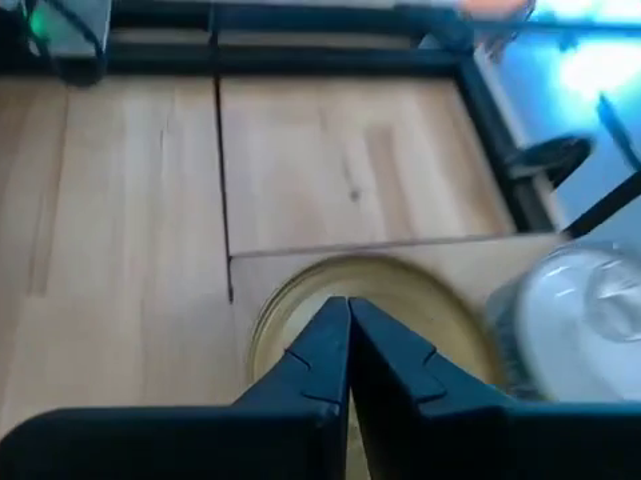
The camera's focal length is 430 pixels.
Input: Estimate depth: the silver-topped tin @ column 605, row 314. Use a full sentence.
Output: Relative to the camera, the silver-topped tin @ column 605, row 314 sits at a depth of 171 millimeters.
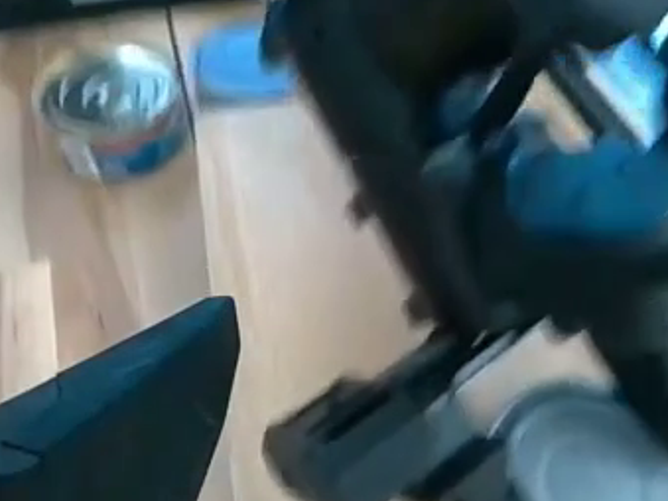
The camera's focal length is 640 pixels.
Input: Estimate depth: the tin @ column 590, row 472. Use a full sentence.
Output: Relative to the camera, the tin @ column 590, row 472 sits at a depth of 241 millimeters.
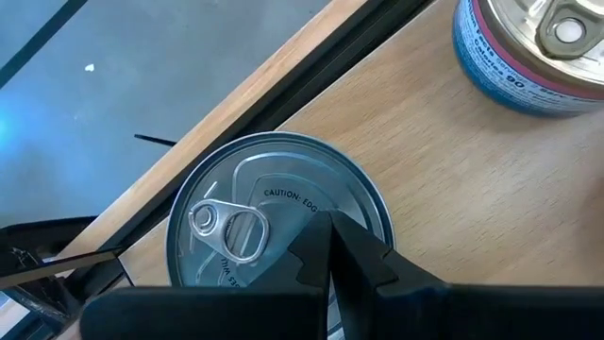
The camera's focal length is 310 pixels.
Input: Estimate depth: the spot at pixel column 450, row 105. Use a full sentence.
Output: Relative to the camera, the spot at pixel column 450, row 105 sits at a depth of 130 millimeters.
